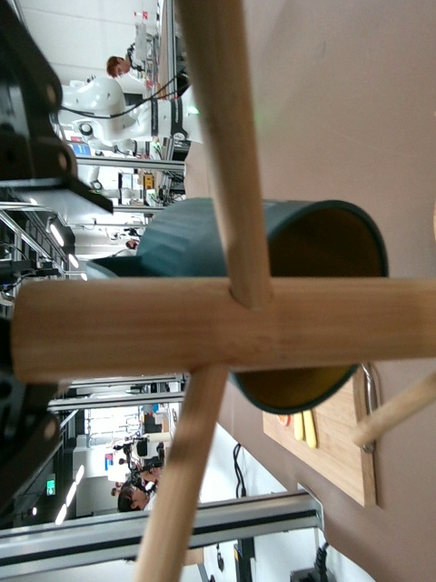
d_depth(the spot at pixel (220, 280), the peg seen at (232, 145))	3 cm
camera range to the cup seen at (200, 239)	12 cm
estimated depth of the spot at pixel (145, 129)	109 cm
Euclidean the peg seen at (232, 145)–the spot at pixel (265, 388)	10 cm
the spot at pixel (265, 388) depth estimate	14 cm
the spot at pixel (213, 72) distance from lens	5 cm
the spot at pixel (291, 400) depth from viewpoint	14 cm
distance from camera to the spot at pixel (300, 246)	15 cm
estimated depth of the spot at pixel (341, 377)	14 cm
